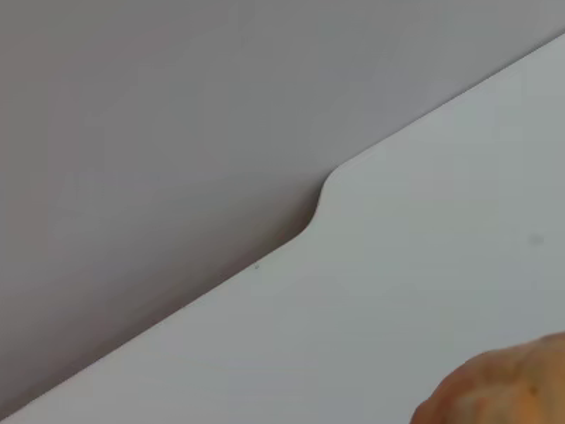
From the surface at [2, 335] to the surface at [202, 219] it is 10 cm.
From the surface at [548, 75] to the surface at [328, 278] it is 23 cm.
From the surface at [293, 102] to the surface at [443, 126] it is 13 cm.
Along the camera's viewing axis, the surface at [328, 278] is 40 cm out.
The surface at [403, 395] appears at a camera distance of 35 cm.
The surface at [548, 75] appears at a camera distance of 54 cm.
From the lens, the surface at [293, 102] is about 39 cm away.
